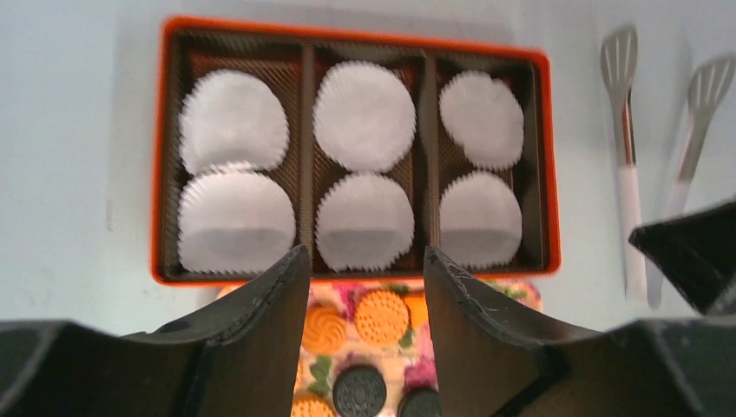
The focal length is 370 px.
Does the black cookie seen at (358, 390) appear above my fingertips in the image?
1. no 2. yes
1
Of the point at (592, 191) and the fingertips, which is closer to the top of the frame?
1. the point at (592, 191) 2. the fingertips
1
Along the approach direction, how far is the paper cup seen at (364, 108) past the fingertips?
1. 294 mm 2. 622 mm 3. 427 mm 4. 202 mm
4
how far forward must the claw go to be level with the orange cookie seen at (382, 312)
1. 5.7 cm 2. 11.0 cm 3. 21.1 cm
1
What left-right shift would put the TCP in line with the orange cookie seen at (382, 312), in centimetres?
1.3 cm to the right
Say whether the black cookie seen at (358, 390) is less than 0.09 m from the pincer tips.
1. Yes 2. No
2
